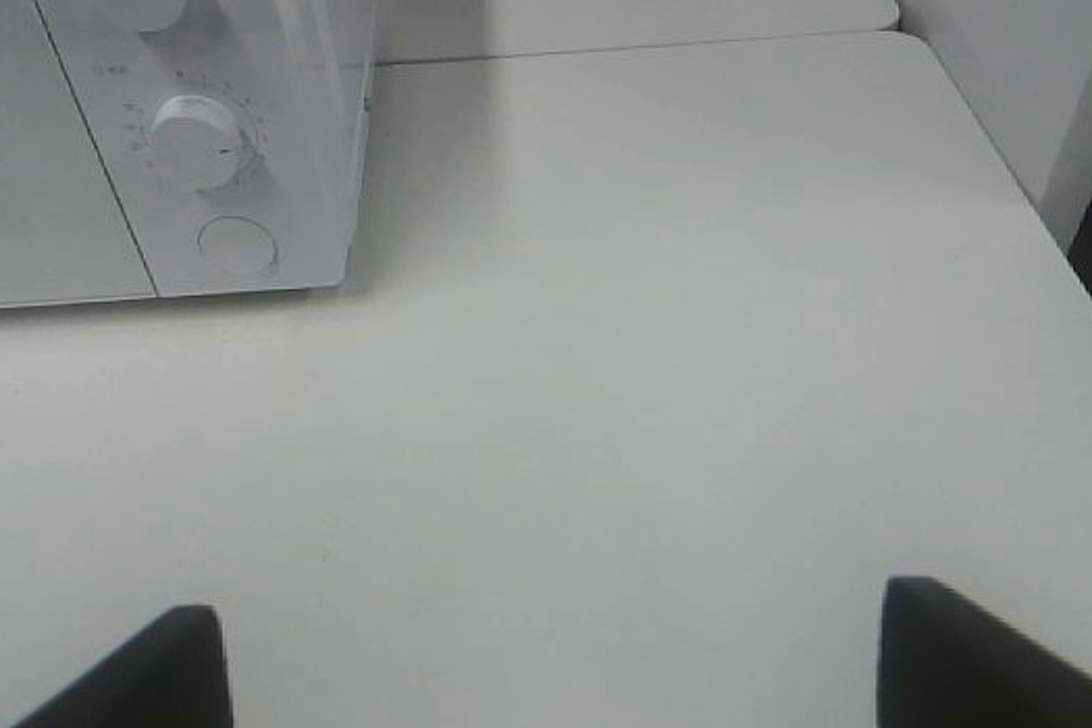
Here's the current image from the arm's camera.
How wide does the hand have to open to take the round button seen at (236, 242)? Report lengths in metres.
0.036 metres
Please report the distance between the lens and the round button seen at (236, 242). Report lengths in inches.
19.5 inches
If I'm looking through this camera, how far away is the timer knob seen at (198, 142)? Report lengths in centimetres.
43.8 centimetres
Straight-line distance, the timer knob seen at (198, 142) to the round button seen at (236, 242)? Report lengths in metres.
0.067 metres
